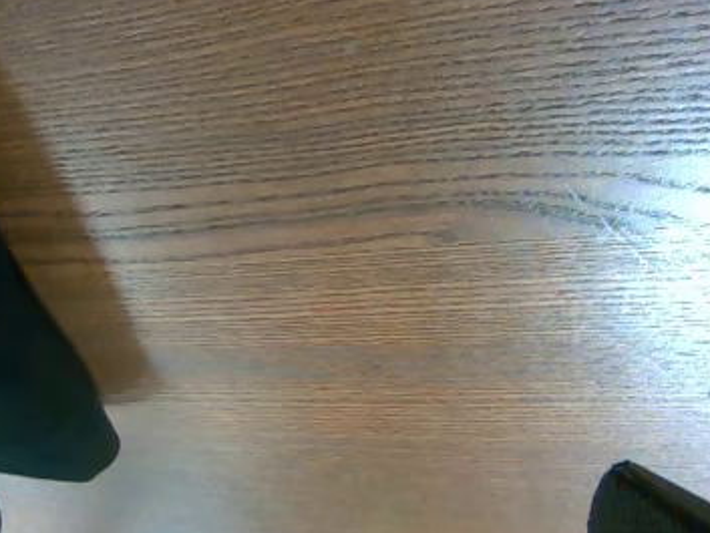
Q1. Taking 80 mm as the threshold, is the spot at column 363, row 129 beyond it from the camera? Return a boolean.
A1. true

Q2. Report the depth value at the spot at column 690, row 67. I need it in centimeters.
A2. Estimated at 16.2 cm.

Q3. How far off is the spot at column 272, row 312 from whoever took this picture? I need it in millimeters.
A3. 228 mm or so.

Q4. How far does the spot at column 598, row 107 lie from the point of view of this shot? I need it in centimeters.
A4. Close to 17.0 cm.

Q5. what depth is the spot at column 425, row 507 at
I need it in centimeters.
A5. That's 29.2 cm.

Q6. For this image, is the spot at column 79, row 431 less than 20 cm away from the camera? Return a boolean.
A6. false

